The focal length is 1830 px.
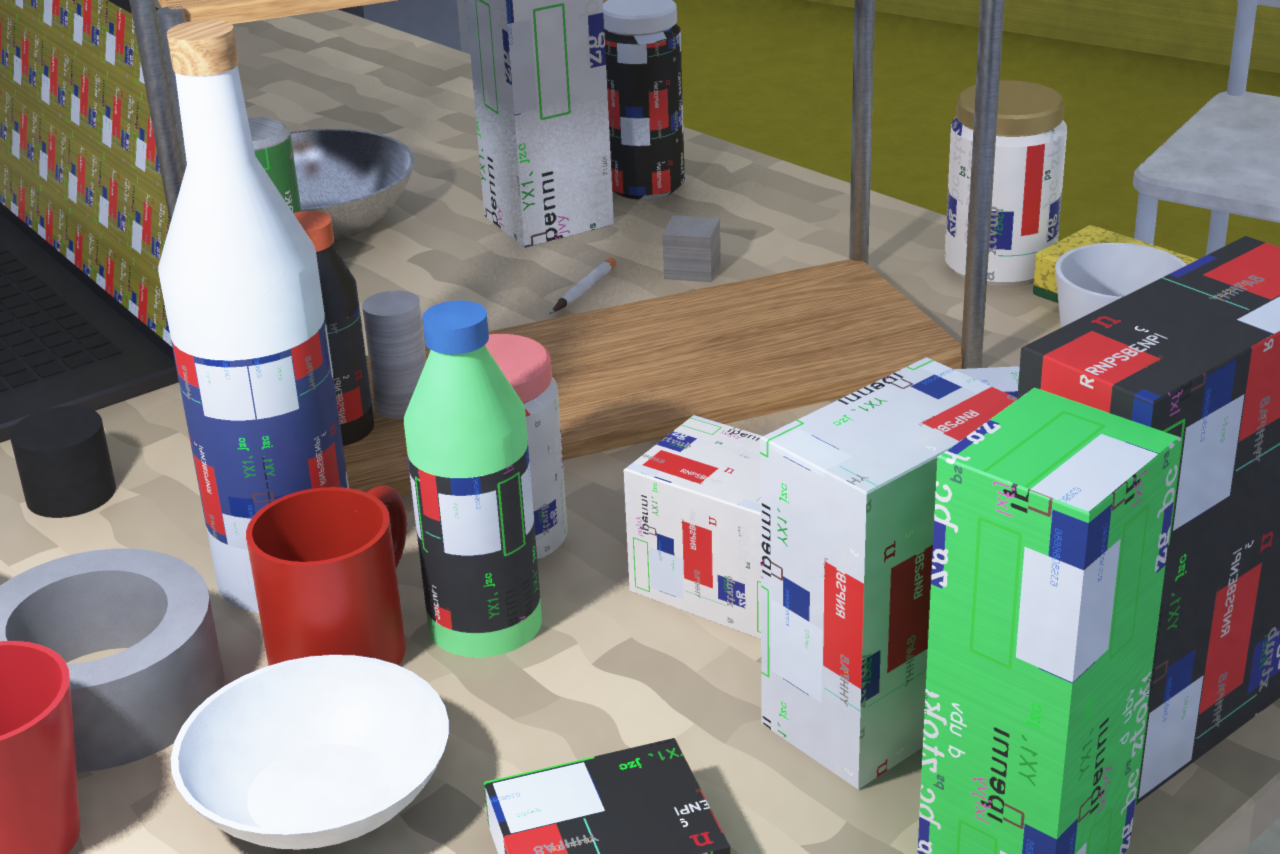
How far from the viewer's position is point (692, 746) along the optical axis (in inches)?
33.57

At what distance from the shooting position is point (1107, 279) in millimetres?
1139

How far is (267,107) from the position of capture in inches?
63.92

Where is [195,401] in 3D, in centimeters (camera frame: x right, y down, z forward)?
(-21.9, -1.3, 90.3)

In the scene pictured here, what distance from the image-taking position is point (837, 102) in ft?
13.931

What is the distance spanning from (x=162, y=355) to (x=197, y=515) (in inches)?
7.31

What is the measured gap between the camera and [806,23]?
4758mm

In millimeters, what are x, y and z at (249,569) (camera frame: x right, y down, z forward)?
(-201, 73, 945)

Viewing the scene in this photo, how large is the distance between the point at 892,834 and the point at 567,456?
35.9 cm

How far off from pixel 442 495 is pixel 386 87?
866 mm

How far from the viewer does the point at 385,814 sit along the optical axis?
778 mm

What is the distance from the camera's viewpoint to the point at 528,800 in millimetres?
786

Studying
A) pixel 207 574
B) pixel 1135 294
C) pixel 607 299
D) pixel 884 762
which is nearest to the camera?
pixel 1135 294

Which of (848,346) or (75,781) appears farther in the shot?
(848,346)

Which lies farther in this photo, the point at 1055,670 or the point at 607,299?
the point at 607,299

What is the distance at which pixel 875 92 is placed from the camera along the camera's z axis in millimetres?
4294

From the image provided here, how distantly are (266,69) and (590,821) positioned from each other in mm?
1114
